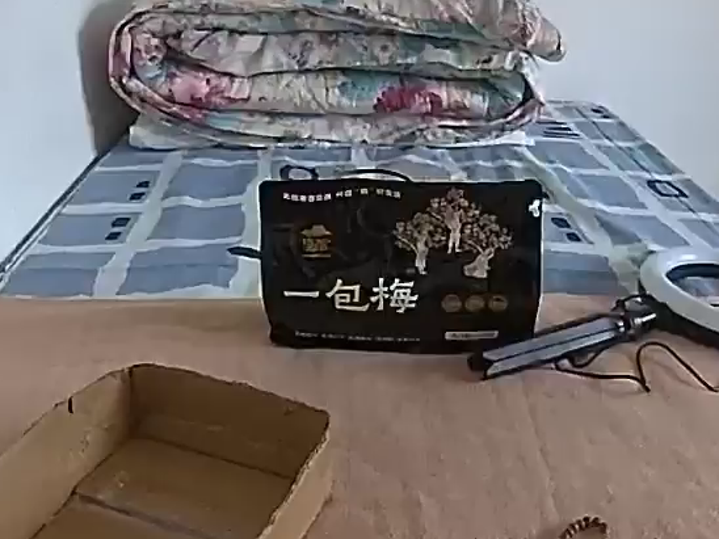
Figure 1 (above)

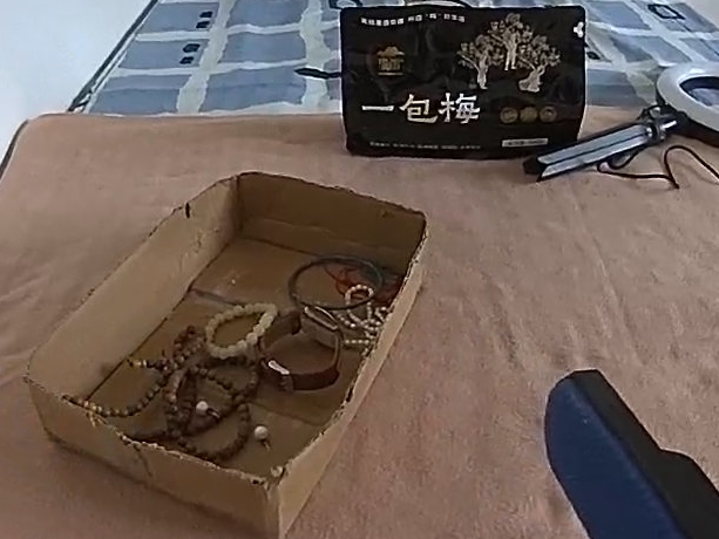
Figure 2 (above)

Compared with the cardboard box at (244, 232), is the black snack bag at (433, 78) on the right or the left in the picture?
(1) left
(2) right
2
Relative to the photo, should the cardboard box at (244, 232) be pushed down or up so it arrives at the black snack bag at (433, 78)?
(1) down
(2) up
2
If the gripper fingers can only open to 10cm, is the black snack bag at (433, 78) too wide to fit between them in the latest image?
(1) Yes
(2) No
1
